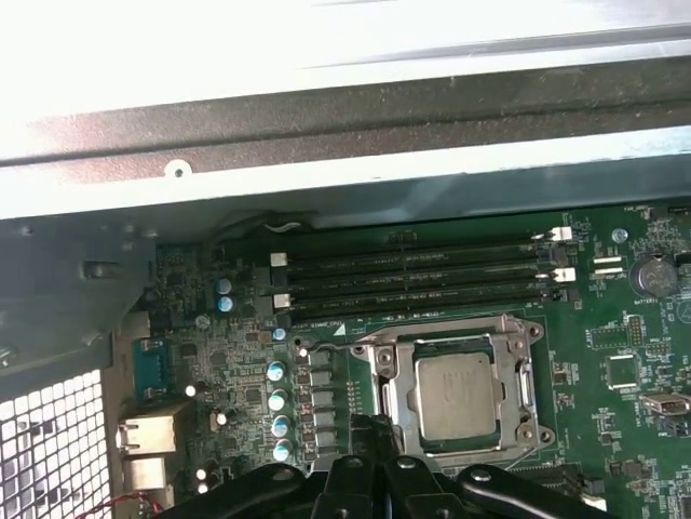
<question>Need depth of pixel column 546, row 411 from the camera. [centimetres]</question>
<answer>22.5 centimetres</answer>
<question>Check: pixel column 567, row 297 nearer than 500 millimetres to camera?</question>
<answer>yep</answer>
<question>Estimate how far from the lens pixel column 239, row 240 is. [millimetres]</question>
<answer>223 millimetres</answer>
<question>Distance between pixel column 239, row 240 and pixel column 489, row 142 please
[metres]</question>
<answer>0.165 metres</answer>
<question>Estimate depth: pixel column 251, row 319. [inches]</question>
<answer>9.0 inches</answer>
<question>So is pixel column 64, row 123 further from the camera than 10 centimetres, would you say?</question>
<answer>nope</answer>
